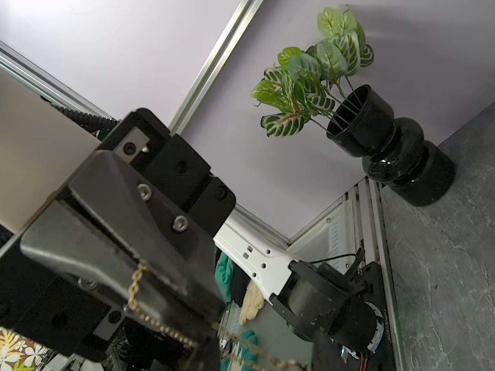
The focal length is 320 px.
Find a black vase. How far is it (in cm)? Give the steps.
Pixel: (404, 161)
Edge pixels: (344, 102), (442, 196)
Span in the image = sqrt((442 - 344)^2 + (196 - 102)^2) = 136 px
Real span: about 19.4 cm
Distance = focal length * real span / span in the image = 320 * 19.4 / 136 = 45.6 cm
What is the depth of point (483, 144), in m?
0.464
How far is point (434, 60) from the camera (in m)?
0.517
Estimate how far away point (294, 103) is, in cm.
46.3
